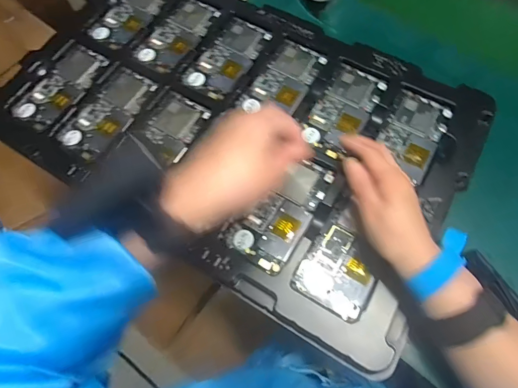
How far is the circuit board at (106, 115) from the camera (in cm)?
44.4
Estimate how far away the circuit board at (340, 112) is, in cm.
43.1
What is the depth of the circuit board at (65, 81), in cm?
46.5
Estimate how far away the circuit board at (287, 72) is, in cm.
45.8
